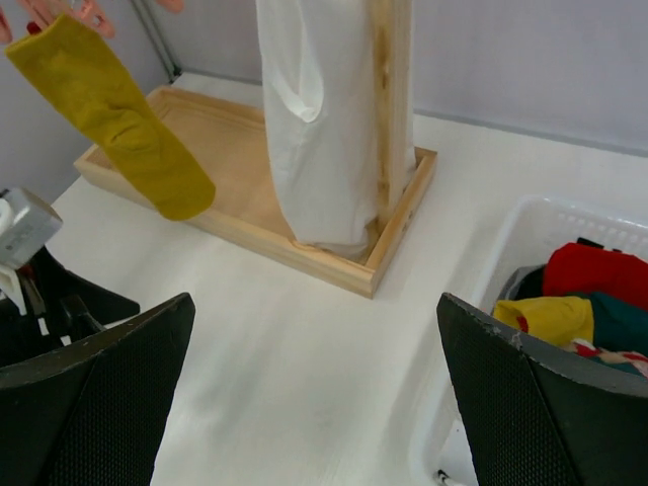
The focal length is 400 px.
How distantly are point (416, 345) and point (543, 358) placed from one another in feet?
1.332

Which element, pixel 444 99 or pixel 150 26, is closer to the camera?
pixel 444 99

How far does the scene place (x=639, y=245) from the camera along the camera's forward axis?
418 millimetres

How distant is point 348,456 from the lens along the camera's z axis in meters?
0.421

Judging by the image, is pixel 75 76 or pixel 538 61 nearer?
pixel 75 76

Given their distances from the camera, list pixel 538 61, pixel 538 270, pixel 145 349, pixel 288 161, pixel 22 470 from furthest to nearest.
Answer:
pixel 538 61 → pixel 538 270 → pixel 288 161 → pixel 145 349 → pixel 22 470

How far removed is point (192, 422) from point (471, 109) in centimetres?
64.7

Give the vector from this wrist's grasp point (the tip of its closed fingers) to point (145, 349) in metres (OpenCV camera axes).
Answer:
(-0.045, 0.008, -0.041)

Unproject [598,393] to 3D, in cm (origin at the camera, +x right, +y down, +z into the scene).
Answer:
(4.5, 2.4, 6.5)

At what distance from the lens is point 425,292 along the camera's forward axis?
514 mm

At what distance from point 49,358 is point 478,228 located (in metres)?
0.550

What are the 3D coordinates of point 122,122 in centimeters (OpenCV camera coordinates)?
(-20.2, -12.5, 39.5)

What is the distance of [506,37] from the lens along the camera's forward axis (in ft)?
1.875

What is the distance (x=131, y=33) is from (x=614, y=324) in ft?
3.181

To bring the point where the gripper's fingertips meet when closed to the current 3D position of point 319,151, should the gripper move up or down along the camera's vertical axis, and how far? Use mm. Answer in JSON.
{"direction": "up", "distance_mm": 103}

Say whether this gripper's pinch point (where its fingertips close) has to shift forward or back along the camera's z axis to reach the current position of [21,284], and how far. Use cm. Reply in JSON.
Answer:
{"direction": "forward", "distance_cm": 11.5}

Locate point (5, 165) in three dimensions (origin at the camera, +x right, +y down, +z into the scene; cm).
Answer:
(-56.2, -14.3, 69.3)

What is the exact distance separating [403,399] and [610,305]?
8.94 inches

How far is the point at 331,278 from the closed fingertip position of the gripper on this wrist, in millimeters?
379

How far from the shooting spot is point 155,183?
460 millimetres

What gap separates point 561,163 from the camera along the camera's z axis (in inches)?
23.73

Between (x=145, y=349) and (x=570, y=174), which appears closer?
(x=145, y=349)

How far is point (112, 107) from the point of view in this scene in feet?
1.264

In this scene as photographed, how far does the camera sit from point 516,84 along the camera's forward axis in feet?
2.030

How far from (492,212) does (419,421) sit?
346mm

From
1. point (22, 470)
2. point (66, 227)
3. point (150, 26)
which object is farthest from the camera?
point (150, 26)

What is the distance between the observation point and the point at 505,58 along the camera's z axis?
595 mm
